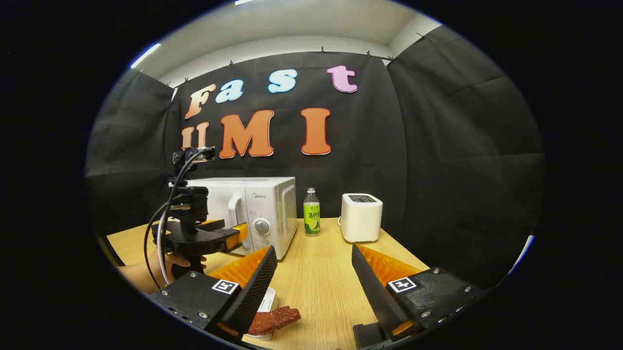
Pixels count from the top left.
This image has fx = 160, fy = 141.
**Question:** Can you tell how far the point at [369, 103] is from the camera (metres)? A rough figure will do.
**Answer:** 0.73 metres

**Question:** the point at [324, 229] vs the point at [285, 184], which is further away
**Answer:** The point at [324, 229]

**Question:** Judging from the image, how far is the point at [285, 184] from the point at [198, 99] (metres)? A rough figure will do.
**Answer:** 1.00 metres

